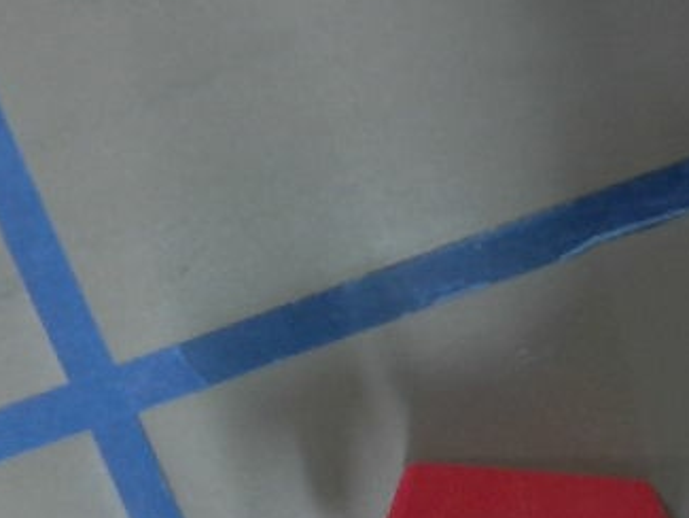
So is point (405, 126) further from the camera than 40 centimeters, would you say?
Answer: no
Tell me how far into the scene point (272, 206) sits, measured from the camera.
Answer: 17.3 centimeters
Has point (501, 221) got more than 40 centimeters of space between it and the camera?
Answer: no
